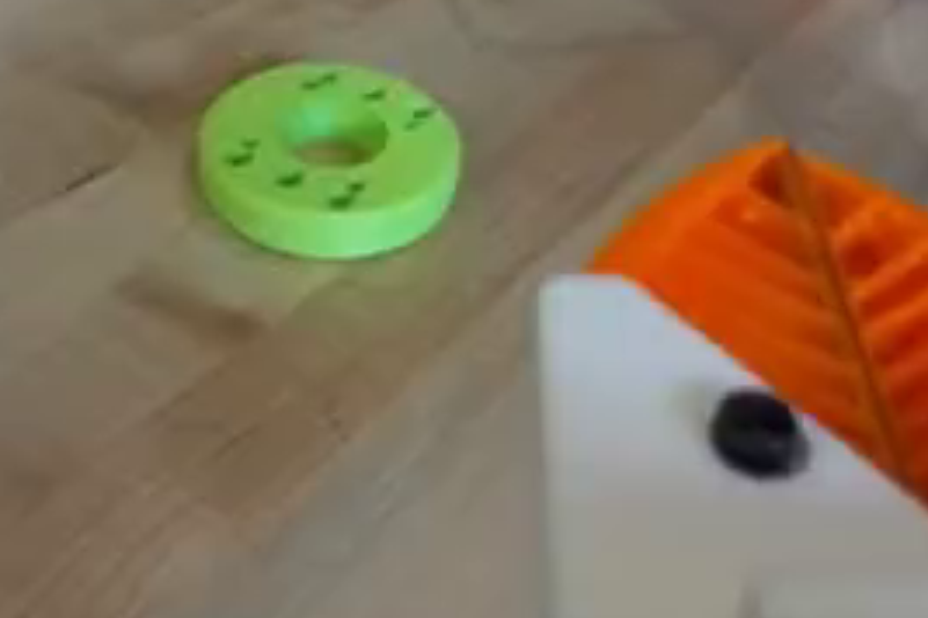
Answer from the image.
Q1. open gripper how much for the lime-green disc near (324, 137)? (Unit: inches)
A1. 3.4in.

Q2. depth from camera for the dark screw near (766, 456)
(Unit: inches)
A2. 4.2in.

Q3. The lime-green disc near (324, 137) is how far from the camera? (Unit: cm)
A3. 45.4cm.

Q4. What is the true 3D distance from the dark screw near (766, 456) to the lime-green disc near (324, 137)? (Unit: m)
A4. 0.357m.

